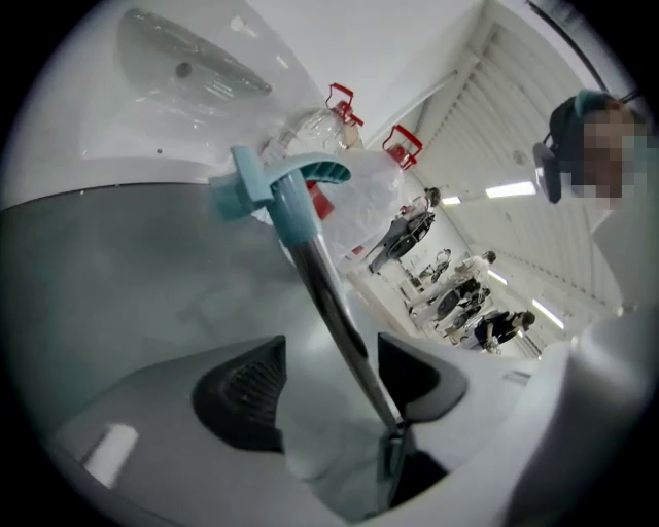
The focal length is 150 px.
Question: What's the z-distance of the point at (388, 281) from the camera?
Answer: The range from the camera to the point at (388, 281) is 272.9 centimeters.

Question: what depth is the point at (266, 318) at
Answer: Measured from the camera, the point at (266, 318) is 34.9 centimeters away.

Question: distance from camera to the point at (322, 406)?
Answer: By my estimate, the point at (322, 406) is 28.5 centimeters from the camera.

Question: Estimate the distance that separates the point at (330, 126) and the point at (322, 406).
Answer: Straight-line distance, the point at (330, 126) to the point at (322, 406): 80.2 centimeters.

